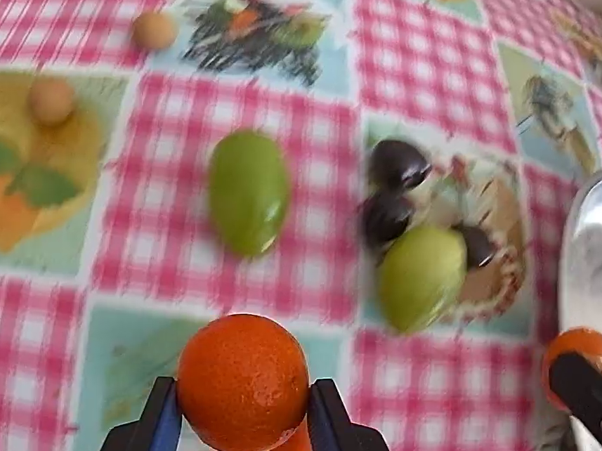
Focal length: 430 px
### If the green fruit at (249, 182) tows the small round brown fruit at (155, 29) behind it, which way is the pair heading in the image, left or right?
right

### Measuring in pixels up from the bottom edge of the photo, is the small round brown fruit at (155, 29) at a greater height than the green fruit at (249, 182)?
yes

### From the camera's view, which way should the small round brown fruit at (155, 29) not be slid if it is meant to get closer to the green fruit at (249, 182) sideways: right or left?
left

